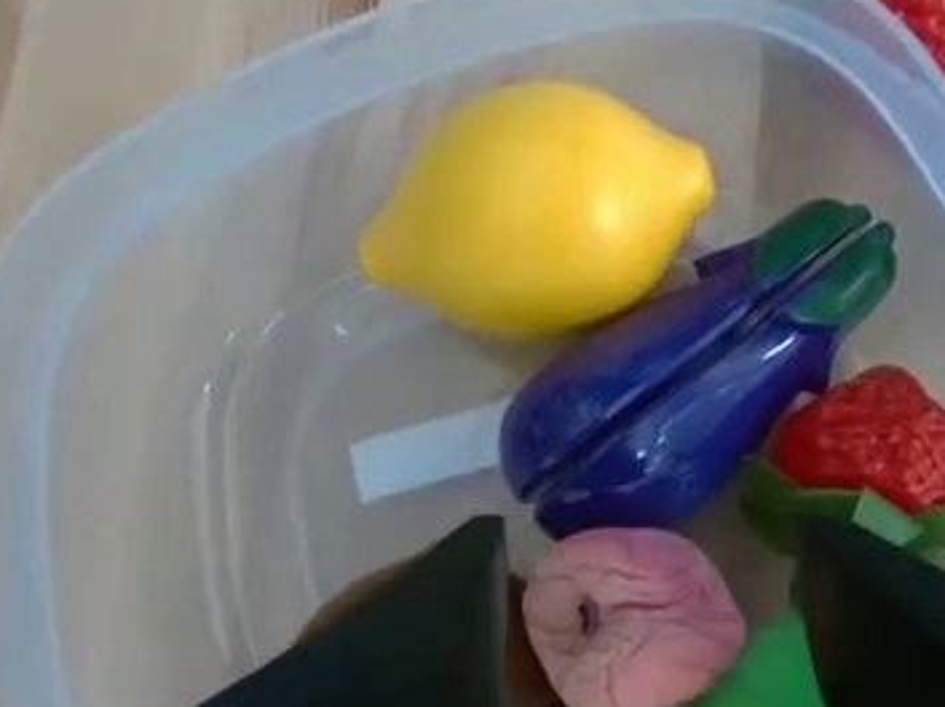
the lemon lateral offset from the jaws = 1.8 cm left
fingers to the lemon forward along the gripper's axis = 4.2 cm
Aim at the lemon image vertical direction = up
